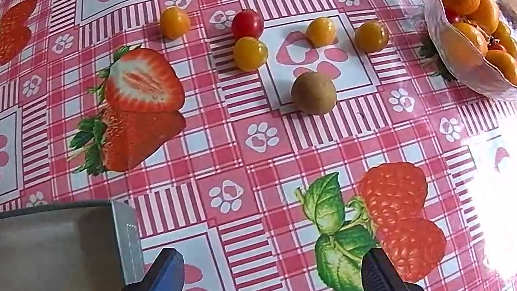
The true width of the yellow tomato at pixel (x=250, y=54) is 0.9 inches.
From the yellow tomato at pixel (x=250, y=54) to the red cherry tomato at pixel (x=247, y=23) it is 0.9 inches.
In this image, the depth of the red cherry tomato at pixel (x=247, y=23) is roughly 7.5 inches.
